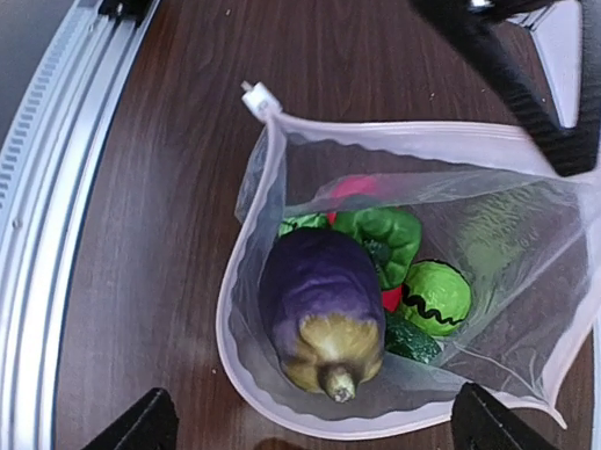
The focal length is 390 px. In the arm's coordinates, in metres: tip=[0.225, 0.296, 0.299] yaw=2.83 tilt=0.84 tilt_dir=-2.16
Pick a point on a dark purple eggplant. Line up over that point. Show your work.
Dark purple eggplant: pixel (321, 303)
Where the gripper would land: (230, 370)
Error right in the picture ≈ 0.020 m
Error up in the picture ≈ 0.037 m
Picture right, in the arm's axes = (cos(yaw), sin(yaw)) = (cos(2.83), sin(2.83)) = (-0.952, 0.307)
Picture up, in the arm's axes = (-sin(yaw), cos(yaw)) = (-0.307, -0.952)
Move = error right × picture right + error up × picture up = 0.020 × (-0.952, 0.307) + 0.037 × (-0.307, -0.952) = (-0.030, -0.029) m
New position = tip + move = (0.225, 0.296) + (-0.030, -0.029) = (0.195, 0.267) m
Distance to move = √((-0.030)² + (-0.029)²) = 0.042 m
Lined up already (within 0.02 m)? 0.042 ≥ 0.02, so no
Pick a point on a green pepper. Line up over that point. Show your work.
Green pepper: pixel (385, 237)
Where the gripper would land: (230, 370)
Error right in the picture ≈ 0.091 m
Error up in the picture ≈ 0.095 m
Picture right, in the arm's axes = (cos(yaw), sin(yaw)) = (cos(2.83), sin(2.83)) = (-0.952, 0.307)
Picture up, in the arm's axes = (-sin(yaw), cos(yaw)) = (-0.307, -0.952)
Move = error right × picture right + error up × picture up = 0.091 × (-0.952, 0.307) + 0.095 × (-0.307, -0.952) = (-0.116, -0.063) m
New position = tip + move = (0.225, 0.296) + (-0.116, -0.063) = (0.109, 0.233) m
Distance to move = √((-0.116)² + (-0.063)²) = 0.132 m
Lined up already (within 0.02 m)? 0.132 ≥ 0.02, so no
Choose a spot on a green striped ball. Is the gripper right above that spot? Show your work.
Green striped ball: pixel (437, 297)
Where the gripper would land: (230, 370)
Error right in the picture ≈ 0.177 m
Error up in the picture ≈ 0.062 m
Picture right, in the arm's axes = (cos(yaw), sin(yaw)) = (cos(2.83), sin(2.83)) = (-0.952, 0.307)
Picture up, in the arm's axes = (-sin(yaw), cos(yaw)) = (-0.307, -0.952)
Move = error right × picture right + error up × picture up = 0.177 × (-0.952, 0.307) + 0.062 × (-0.307, -0.952) = (-0.188, -0.005) m
New position = tip + move = (0.225, 0.296) + (-0.188, -0.005) = (0.037, 0.291) m
Distance to move = √((-0.188)² + (-0.005)²) = 0.188 m
Lined up (within 0.02 m)? 0.188 ≥ 0.02, so no
